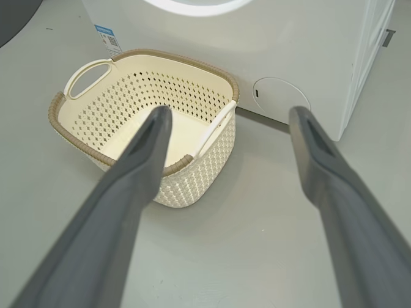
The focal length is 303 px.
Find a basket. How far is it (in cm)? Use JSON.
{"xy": [57, 113], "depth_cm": 48.0}
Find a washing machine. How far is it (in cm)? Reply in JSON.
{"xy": [255, 9], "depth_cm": 43.5}
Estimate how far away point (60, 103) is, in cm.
49.1
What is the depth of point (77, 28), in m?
1.03
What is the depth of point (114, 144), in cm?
59.5
